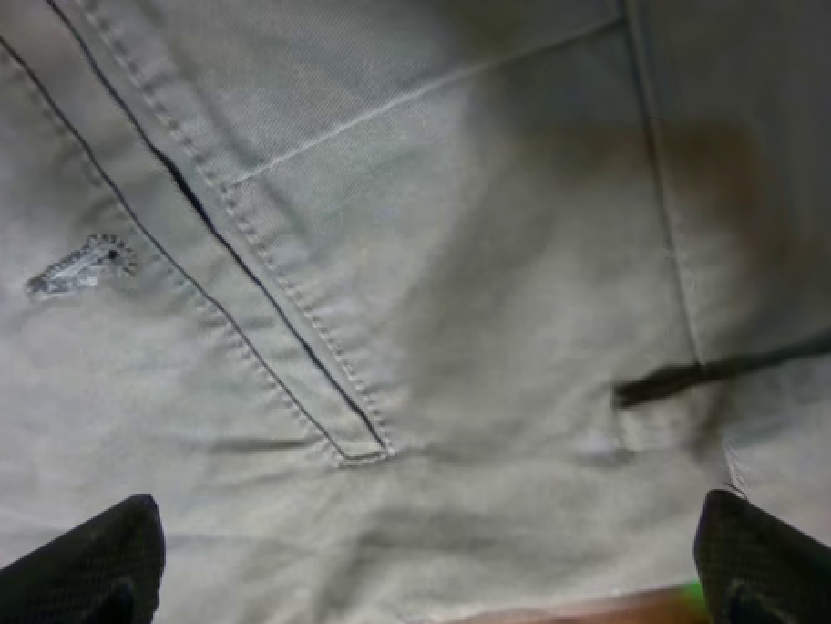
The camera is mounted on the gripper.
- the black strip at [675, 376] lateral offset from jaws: right: 5 cm
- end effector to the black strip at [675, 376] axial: 3 cm
